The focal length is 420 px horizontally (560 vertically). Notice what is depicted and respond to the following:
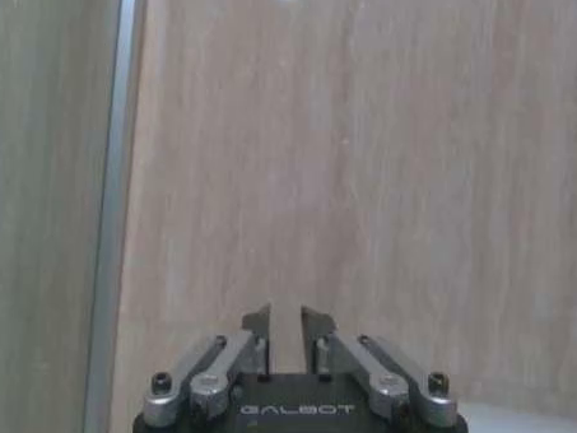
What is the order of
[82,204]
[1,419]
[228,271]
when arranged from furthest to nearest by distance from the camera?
[228,271]
[82,204]
[1,419]

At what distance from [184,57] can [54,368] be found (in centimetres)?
42.8

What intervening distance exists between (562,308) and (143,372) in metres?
0.712

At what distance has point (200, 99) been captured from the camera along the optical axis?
0.702 m

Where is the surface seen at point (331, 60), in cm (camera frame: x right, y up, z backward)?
(7.3, 20.2, -70.5)

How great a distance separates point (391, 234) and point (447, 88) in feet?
0.697

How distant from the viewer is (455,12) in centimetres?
71.2

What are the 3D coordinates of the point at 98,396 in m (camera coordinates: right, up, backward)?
(-0.312, -0.222, -0.663)

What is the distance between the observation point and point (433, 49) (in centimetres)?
70.8

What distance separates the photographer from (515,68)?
70.9 cm

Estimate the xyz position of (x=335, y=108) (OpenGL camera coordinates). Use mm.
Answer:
(79, 138, -702)

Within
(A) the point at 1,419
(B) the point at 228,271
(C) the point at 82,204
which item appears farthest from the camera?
(B) the point at 228,271

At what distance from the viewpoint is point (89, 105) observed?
611 mm

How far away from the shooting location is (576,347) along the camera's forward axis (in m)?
0.706

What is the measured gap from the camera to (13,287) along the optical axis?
1.820 ft

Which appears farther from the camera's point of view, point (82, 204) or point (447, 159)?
point (447, 159)

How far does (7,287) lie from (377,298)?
0.562 meters

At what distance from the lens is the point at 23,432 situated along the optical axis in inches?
21.68

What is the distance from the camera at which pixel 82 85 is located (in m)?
0.589

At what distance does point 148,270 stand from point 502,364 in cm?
61.0

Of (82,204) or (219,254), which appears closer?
(82,204)

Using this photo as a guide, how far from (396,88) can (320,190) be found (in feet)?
0.611
